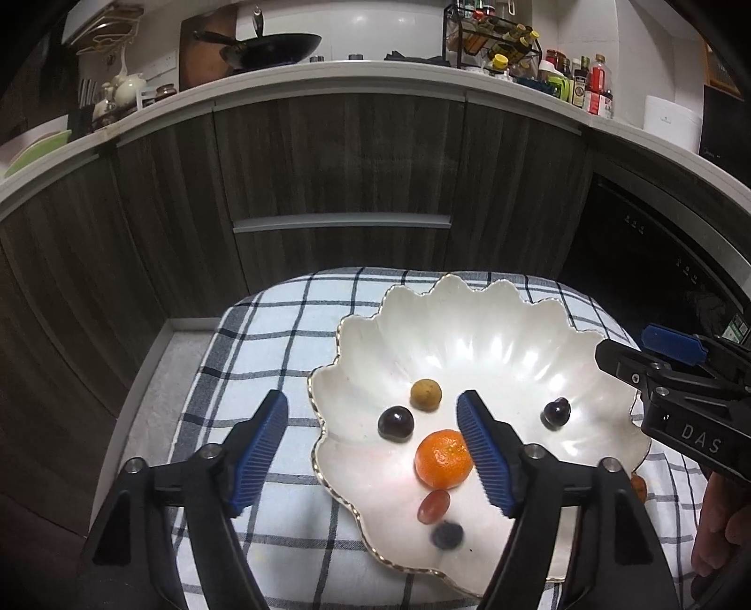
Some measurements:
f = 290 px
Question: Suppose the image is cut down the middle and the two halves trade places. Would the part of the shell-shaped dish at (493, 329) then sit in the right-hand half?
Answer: no

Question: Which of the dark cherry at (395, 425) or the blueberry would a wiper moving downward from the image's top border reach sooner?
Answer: the dark cherry

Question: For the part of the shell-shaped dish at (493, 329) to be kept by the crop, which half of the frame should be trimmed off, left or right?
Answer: left

